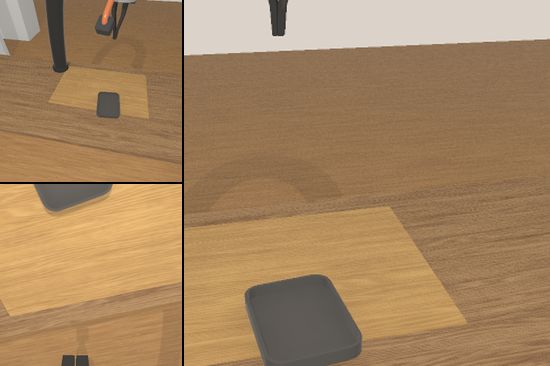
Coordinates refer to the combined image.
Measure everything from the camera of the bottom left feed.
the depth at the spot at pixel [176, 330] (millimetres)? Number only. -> 1464
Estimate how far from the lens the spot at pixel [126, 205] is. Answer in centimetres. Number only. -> 38.7
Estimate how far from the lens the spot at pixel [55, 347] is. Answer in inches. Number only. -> 58.6
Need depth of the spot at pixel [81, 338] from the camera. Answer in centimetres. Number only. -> 145.8
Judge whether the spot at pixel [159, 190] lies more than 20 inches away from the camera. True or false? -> False
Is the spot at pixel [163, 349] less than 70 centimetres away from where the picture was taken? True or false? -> False
